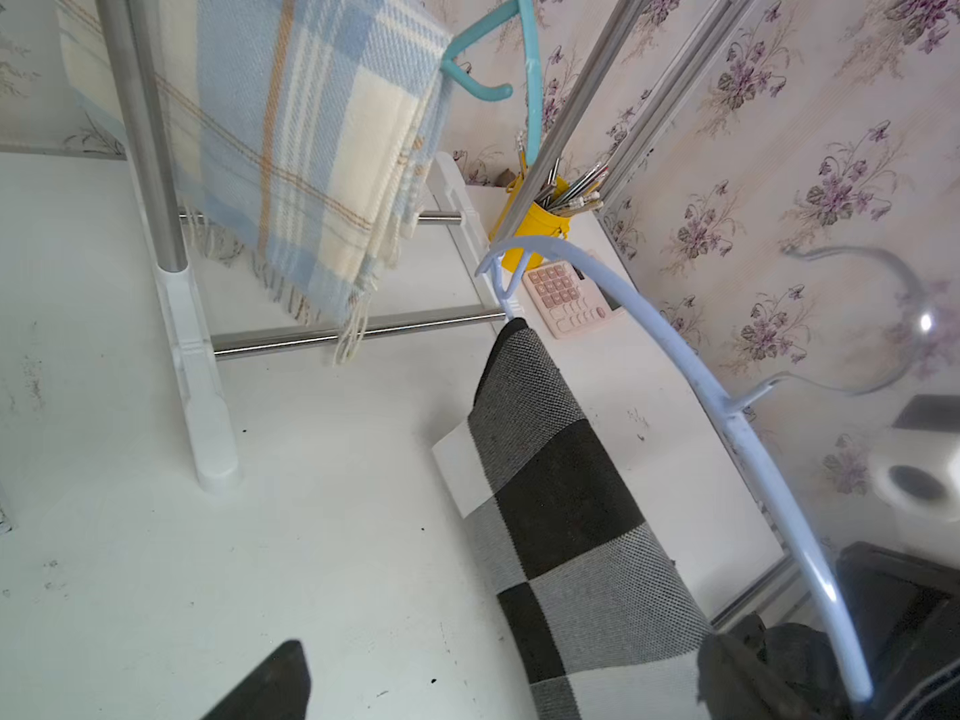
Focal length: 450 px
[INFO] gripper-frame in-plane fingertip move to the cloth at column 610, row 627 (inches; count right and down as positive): (+2.7, +7.1)
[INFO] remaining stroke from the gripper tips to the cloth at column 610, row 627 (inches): 5.8
